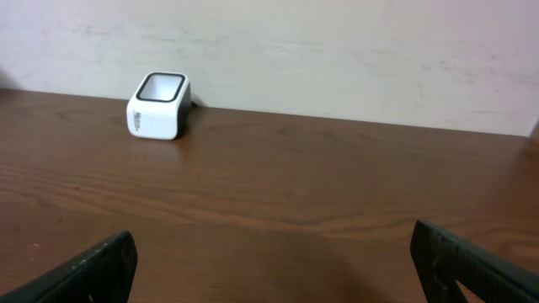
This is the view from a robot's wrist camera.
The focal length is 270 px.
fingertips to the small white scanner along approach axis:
38.2 cm.
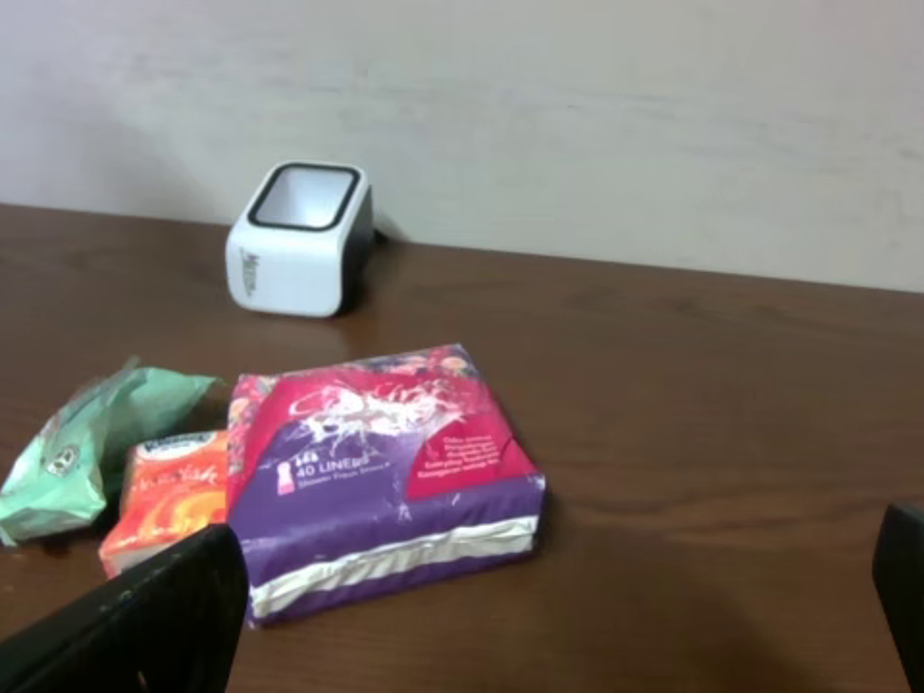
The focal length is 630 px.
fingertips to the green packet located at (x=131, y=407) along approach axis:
18.9 cm.
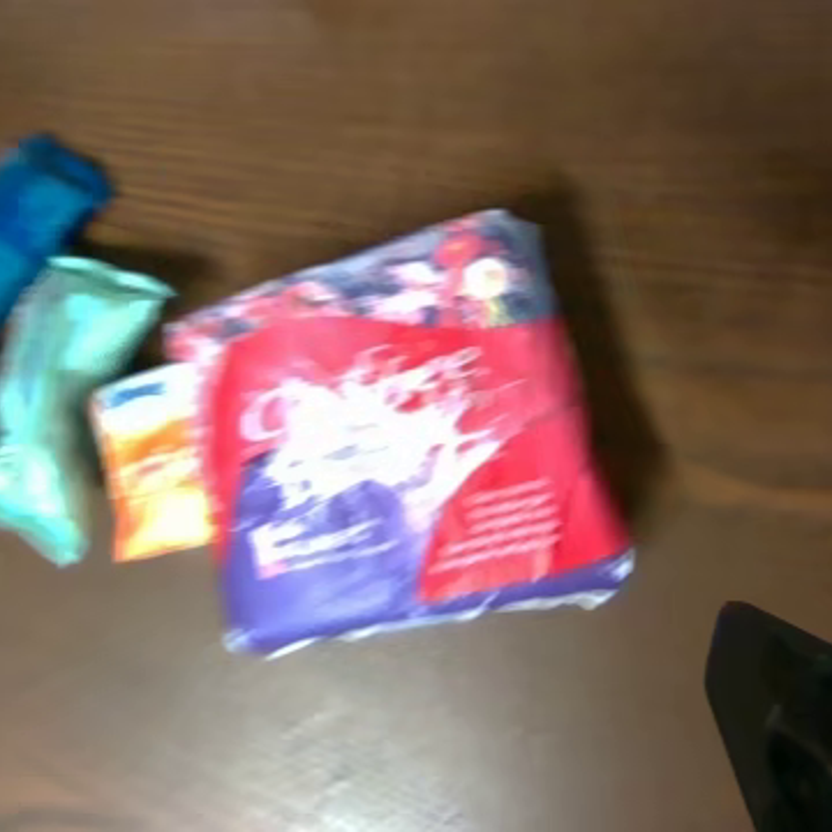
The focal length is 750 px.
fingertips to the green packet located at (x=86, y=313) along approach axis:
20.7 cm.
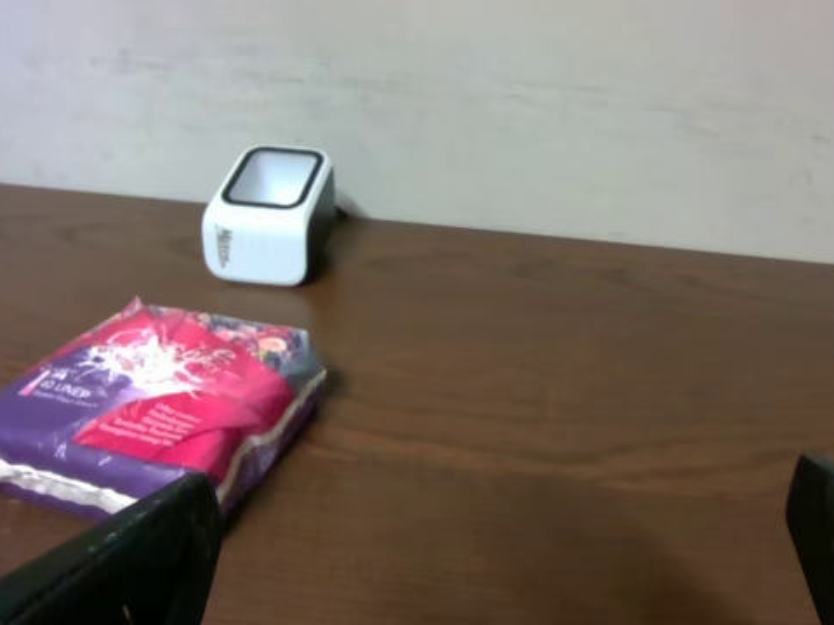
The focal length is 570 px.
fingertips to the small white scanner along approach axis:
38.2 cm.
